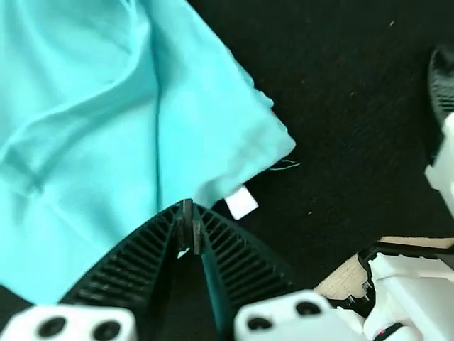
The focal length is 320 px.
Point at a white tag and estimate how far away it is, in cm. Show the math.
Position in the image: (243, 202)
Edges: (229, 210), (251, 195)
Size in the image = √((251 − 229)² + (210 − 195)²) = 27 px
True size ≈ 1.5 cm
Depth = focal length × true size / size in the image = 320 × 1.5 / 27 = 17.8 cm
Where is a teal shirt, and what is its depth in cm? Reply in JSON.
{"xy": [106, 121], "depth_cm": 15.7}
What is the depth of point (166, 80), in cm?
15.3
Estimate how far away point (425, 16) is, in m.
0.150
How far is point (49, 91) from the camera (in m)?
0.153
